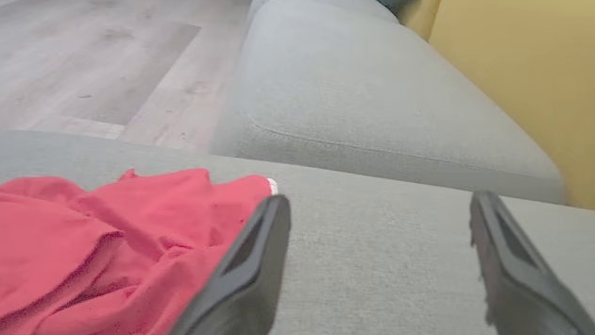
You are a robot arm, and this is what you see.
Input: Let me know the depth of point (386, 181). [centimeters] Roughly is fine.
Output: 48 cm
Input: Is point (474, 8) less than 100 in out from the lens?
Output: yes
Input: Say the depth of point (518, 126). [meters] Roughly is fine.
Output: 0.85 m
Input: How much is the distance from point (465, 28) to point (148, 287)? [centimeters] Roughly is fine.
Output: 131 cm
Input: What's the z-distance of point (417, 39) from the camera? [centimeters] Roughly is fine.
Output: 142 cm
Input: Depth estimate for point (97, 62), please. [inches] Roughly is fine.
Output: 66 in
